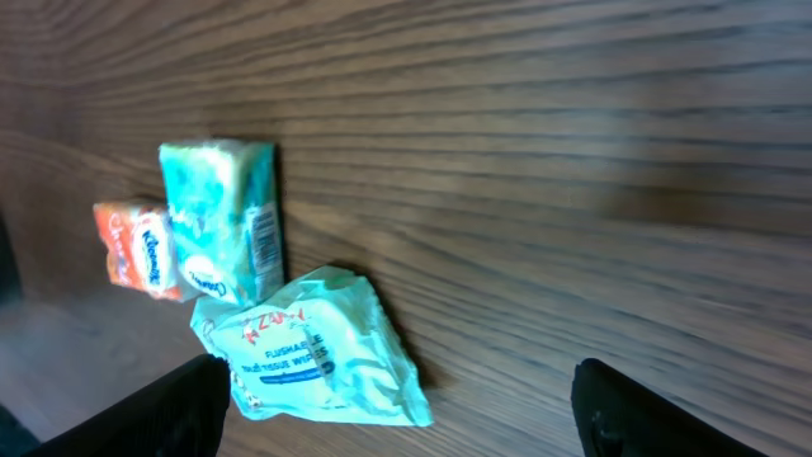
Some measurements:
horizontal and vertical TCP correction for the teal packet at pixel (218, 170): Left 3.0 in, then up 0.8 in
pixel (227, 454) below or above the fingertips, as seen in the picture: Below
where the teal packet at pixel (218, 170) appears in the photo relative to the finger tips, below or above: Above
